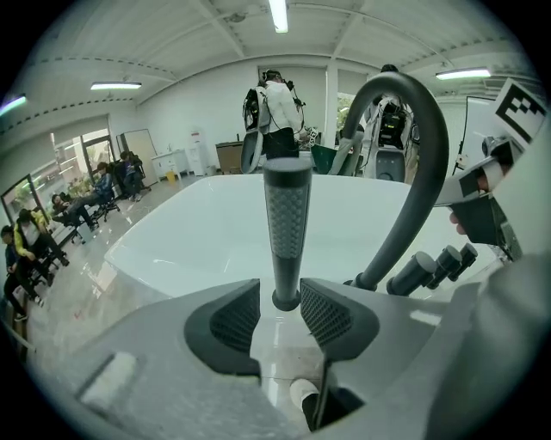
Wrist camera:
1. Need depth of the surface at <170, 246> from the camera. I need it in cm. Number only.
45.4
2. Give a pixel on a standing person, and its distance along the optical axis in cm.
<276, 111>, 95.4 centimeters
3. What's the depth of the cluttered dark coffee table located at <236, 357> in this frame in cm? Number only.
no cluttered dark coffee table visible
